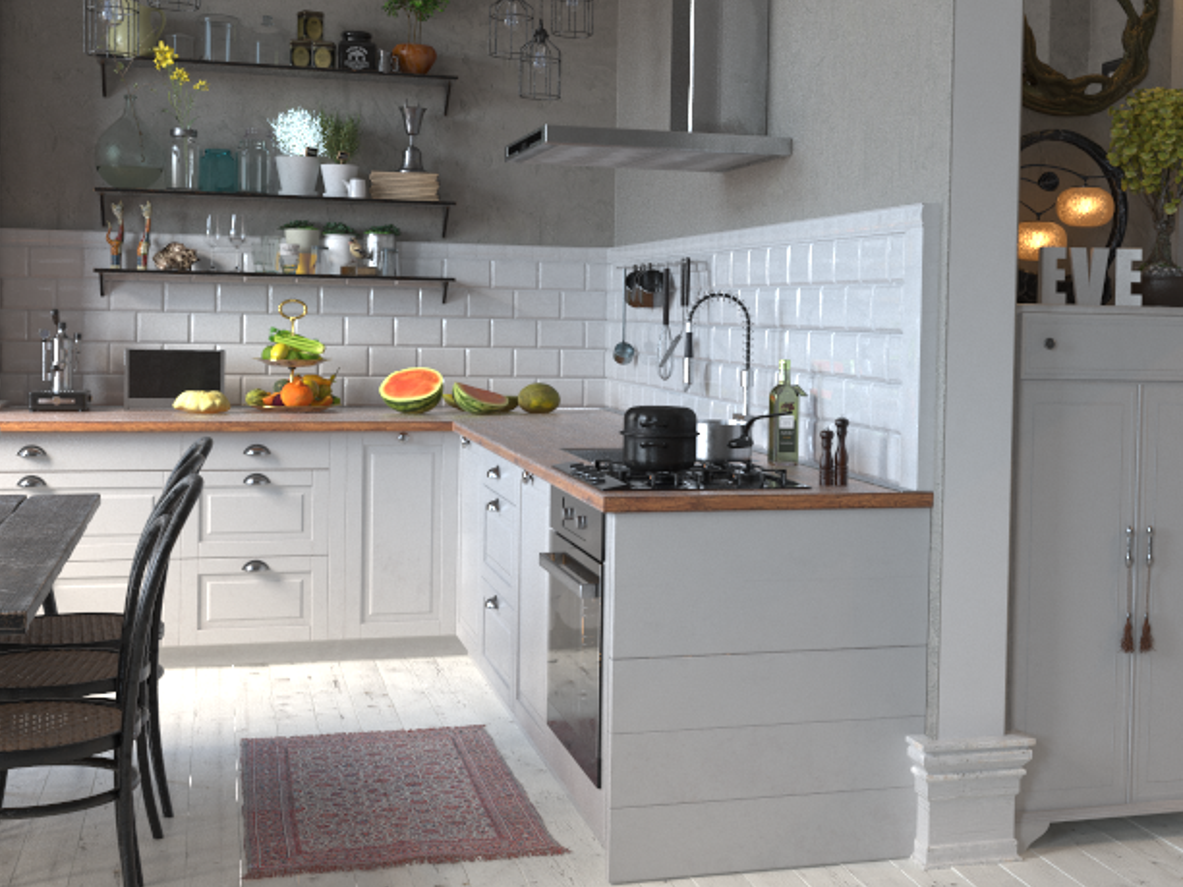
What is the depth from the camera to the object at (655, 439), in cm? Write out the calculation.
Edges: (623, 438), (696, 438)
True size across the line of sight ≈ 17.2 cm
Size in the image = 696 - 623 = 73 px
Focal length ≈ 1710 px
Depth = focal length · true size / size in the image = 1710 · 17.2 / 73 = 402.9 cm
